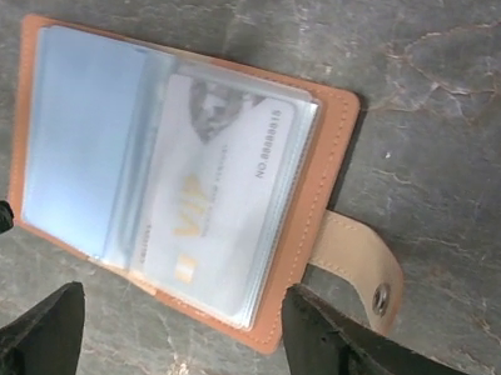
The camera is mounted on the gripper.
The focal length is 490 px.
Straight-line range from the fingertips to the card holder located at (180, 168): 6.5 centimetres.
